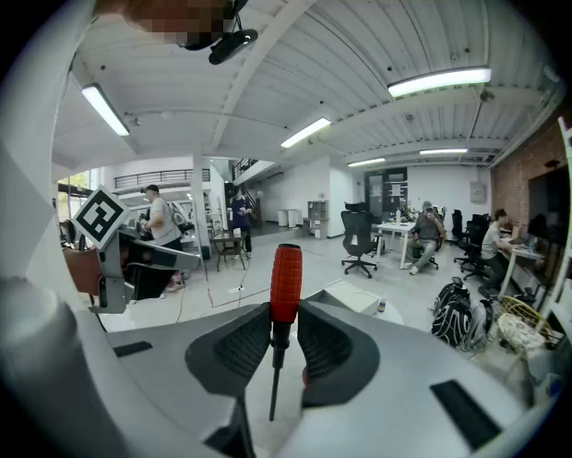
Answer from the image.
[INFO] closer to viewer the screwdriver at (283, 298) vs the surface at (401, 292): the screwdriver at (283, 298)
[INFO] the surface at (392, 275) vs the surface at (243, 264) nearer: the surface at (392, 275)
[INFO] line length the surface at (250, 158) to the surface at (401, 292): 429 centimetres
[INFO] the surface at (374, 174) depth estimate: 468 centimetres
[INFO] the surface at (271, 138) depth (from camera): 302 centimetres
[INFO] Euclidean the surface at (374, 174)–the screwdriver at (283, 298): 610 centimetres
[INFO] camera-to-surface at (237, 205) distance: 287 centimetres
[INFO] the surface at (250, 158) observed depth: 356 centimetres
